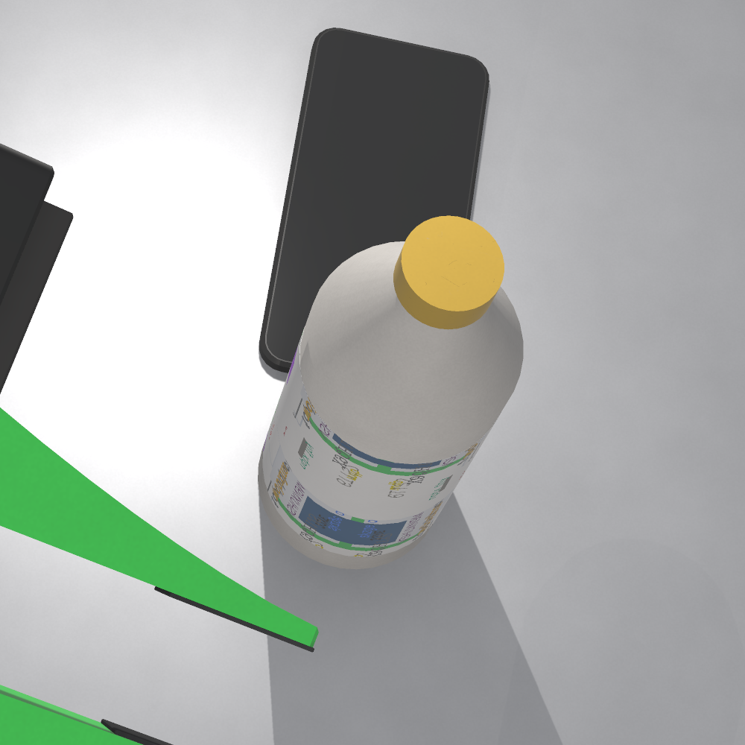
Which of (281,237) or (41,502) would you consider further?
(281,237)

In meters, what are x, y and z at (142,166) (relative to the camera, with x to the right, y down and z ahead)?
(-0.087, -0.078, 0.832)

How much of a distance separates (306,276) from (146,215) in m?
0.065

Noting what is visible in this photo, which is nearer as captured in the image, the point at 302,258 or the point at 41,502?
the point at 41,502

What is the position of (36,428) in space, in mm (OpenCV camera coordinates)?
(-120, 20, 786)

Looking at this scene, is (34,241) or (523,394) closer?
(34,241)

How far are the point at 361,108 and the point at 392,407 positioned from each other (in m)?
0.219

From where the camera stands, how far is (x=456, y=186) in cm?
84.2

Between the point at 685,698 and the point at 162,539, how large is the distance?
0.456 m

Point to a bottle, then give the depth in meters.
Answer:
(390, 394), 0.658 meters

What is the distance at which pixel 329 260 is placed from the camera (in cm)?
82.1

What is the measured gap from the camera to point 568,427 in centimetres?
82.1

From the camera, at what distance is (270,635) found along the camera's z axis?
0.374 meters

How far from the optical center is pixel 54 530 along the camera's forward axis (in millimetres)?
359

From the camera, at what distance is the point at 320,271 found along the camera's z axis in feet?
2.687

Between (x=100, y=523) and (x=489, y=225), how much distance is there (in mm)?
500

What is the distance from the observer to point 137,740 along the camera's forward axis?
0.367 meters

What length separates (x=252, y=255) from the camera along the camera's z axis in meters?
0.826
